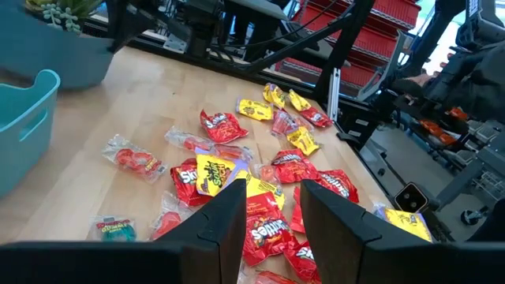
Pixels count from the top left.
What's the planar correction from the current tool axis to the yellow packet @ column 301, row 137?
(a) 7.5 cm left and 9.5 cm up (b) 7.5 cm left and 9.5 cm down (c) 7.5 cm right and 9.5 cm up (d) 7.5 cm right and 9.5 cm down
(d)
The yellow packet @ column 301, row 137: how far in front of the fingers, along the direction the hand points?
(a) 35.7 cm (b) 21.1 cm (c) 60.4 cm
(a)
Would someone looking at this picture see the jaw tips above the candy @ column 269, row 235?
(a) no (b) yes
(b)
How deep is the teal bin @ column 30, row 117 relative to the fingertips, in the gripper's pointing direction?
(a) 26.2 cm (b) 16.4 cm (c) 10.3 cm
(c)
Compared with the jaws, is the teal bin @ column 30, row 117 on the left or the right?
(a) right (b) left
(b)
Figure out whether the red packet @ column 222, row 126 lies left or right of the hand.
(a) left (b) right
(a)
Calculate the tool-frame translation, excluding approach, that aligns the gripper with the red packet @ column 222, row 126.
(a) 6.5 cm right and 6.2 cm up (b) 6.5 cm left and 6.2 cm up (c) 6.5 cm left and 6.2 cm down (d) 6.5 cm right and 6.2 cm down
(c)
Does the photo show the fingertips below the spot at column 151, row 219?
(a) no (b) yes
(a)
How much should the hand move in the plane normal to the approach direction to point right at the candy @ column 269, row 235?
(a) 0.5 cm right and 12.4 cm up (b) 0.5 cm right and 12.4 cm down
(b)
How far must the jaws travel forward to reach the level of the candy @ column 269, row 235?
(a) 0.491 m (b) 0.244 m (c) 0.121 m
(c)
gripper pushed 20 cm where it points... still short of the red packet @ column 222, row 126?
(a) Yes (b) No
(a)
